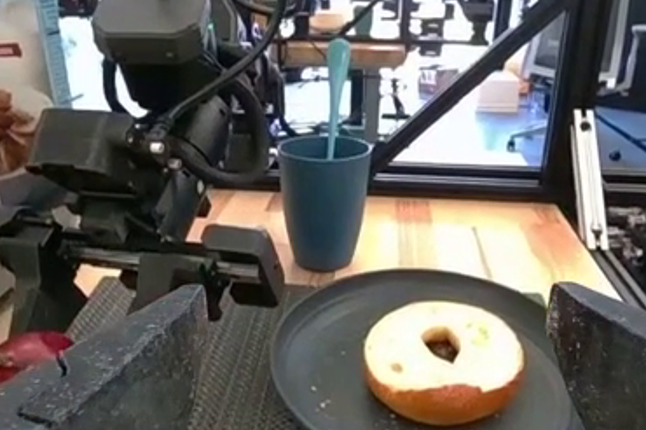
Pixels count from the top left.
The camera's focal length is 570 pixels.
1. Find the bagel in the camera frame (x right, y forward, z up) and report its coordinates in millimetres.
(75, 311, -92)
